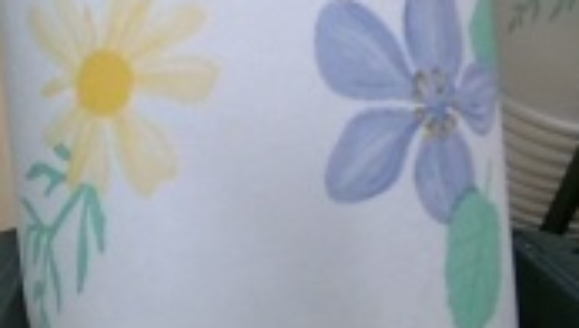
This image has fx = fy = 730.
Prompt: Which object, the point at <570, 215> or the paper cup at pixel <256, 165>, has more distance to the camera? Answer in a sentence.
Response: Looking at the point at <570, 215> and the paper cup at pixel <256, 165>, the one further back is the point at <570, 215>.

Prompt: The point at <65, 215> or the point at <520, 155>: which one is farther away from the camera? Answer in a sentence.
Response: Between the point at <65, 215> and the point at <520, 155>, the one lying at greater depth is the point at <520, 155>.

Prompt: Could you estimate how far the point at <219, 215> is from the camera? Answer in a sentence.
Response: From the viewpoint of this photo, the point at <219, 215> is 5 cm away.

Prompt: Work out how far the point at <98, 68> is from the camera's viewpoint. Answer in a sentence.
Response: From the lens, the point at <98, 68> is about 6 cm away.

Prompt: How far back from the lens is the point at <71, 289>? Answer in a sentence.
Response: The z-distance from the camera to the point at <71, 289> is 6 cm.

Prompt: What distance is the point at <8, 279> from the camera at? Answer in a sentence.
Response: The distance between the lens and the point at <8, 279> is 7 cm.

